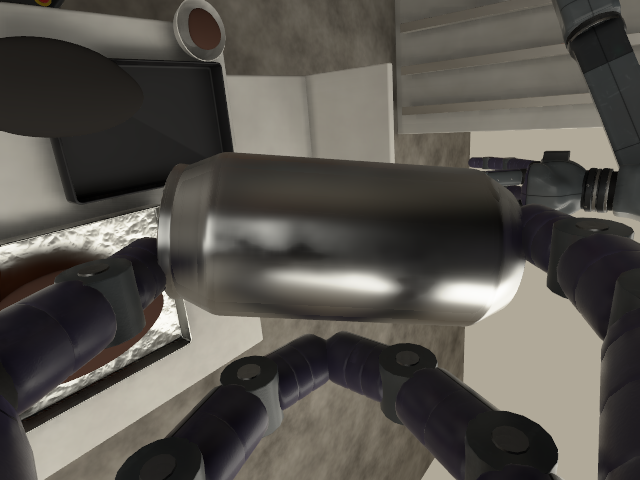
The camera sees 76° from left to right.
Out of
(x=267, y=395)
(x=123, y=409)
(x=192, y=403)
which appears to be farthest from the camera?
(x=192, y=403)

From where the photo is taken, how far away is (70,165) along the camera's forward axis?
0.850 metres

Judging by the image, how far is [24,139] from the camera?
0.787 m

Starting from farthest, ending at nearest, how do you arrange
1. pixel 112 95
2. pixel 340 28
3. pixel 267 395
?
pixel 340 28 → pixel 112 95 → pixel 267 395

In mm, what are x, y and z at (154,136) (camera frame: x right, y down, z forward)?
(-396, -247, 982)

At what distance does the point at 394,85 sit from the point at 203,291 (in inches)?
133.73

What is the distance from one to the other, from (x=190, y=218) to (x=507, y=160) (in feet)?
2.175

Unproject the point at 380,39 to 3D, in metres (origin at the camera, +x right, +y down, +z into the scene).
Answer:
(0.441, -1.463, 2.999)

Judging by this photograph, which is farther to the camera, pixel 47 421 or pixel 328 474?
pixel 328 474

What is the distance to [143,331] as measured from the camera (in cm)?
94.6

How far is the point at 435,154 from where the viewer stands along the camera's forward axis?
13.102 feet

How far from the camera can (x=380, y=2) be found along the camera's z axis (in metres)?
2.938

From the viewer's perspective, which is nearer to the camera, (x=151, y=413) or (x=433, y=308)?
(x=433, y=308)

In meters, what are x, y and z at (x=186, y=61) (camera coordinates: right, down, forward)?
(-0.316, -0.423, 0.973)

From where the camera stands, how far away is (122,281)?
0.110 m

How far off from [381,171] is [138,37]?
0.999m

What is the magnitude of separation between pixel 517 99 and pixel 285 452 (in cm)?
277.9

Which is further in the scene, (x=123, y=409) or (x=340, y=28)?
(x=340, y=28)

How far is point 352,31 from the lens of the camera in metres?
2.730

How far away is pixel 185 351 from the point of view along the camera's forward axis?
1.137m

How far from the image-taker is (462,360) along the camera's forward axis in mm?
5498

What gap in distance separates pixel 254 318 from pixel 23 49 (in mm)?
903

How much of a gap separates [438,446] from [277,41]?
2.415 m
